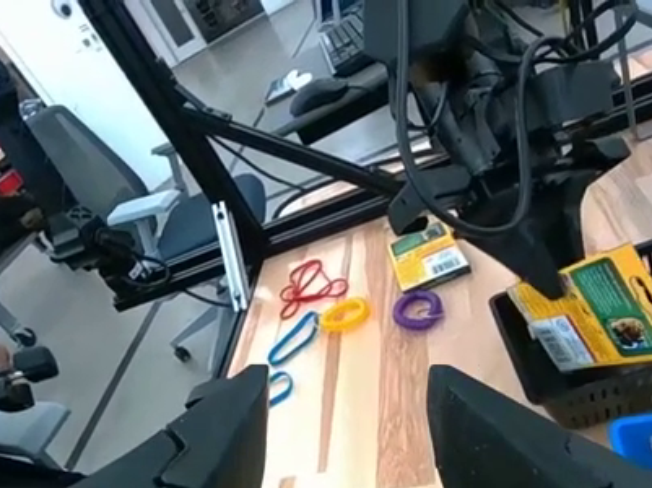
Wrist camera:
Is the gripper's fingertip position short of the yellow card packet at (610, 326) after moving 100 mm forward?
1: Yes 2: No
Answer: 1
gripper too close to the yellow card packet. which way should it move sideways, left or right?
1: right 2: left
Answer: 2
